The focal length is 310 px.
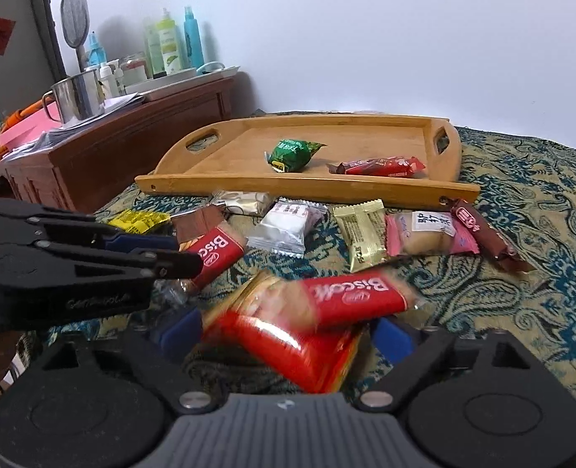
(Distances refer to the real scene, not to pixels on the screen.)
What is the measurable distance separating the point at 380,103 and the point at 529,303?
1.864 feet

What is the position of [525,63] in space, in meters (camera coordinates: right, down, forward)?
(0.470, -0.339, 0.410)

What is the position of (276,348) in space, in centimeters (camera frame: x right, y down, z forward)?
(-0.5, 4.7, 12.2)

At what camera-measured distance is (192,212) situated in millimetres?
272

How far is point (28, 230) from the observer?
12.7cm

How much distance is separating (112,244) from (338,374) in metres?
0.158

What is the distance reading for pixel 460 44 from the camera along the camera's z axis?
462mm

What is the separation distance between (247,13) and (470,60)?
0.520 meters

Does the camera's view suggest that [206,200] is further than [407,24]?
No

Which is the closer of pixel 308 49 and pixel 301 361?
pixel 301 361

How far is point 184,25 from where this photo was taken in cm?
62.9

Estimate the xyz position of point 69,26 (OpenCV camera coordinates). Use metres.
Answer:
(-0.730, -0.698, 0.668)

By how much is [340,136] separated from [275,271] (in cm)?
27.4

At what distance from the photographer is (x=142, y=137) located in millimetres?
490

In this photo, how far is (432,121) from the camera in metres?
0.398

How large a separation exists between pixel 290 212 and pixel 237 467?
211 mm

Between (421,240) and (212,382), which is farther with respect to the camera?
(421,240)

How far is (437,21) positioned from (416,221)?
52.6cm

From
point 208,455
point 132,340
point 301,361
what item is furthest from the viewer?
point 301,361

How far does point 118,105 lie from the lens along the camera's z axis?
0.481 m

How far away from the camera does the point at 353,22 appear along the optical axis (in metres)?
0.538

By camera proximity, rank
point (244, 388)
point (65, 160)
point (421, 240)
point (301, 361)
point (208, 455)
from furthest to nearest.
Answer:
point (65, 160) > point (421, 240) > point (244, 388) > point (301, 361) > point (208, 455)

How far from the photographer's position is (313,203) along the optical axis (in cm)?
26.1
